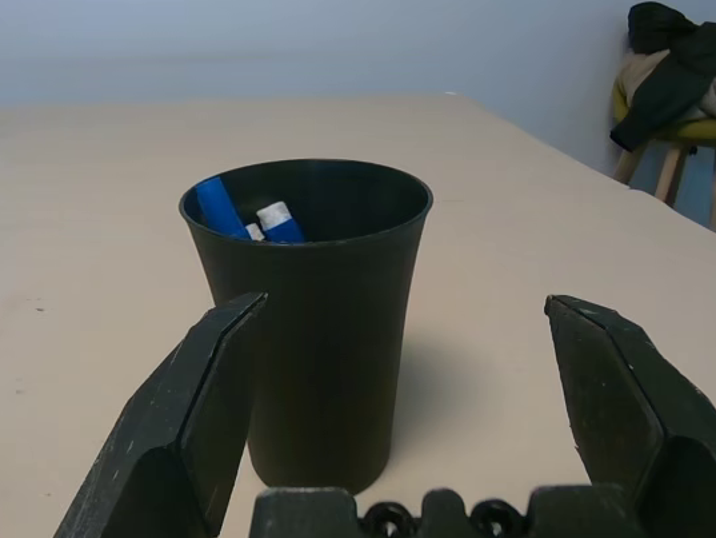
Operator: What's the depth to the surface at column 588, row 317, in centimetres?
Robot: about 10.4 cm
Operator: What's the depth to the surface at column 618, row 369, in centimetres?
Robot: about 9.0 cm
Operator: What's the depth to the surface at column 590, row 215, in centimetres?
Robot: about 47.3 cm
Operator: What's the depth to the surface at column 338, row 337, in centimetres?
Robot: about 16.3 cm
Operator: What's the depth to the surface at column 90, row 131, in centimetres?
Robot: about 81.2 cm
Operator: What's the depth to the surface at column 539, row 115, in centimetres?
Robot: about 151.9 cm
